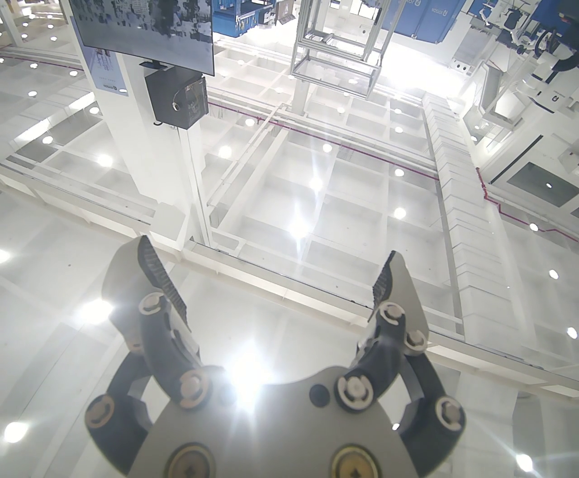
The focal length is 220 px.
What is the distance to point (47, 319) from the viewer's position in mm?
2535

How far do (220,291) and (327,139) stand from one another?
3694 mm

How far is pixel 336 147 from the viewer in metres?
4.479

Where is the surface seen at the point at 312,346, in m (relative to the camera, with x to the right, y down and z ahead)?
(0.460, 1.428, 2.918)

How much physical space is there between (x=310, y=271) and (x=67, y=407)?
3.252 m

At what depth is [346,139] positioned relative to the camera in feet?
14.786

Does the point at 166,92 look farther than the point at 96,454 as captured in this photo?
No

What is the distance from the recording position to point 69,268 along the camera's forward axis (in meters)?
2.945

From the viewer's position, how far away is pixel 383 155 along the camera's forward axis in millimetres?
4435

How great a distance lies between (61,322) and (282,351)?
2.841m

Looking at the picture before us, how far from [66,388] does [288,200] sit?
3886 millimetres

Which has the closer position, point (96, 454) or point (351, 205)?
point (96, 454)

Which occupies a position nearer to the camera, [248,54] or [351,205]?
[351,205]

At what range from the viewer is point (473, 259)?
289.5 centimetres

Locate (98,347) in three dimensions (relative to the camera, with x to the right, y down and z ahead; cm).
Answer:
(-226.5, 133.2, 258.0)

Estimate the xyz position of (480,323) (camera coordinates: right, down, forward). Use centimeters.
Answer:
(238.4, 96.7, 240.3)

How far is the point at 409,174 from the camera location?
4494 mm

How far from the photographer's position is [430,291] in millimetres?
3144

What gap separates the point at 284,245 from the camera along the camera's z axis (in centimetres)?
324.8

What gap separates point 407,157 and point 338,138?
150.1 cm

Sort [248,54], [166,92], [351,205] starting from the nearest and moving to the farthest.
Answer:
1. [166,92]
2. [351,205]
3. [248,54]

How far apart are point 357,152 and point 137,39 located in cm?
426.4

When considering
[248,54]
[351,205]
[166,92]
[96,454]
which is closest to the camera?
[166,92]
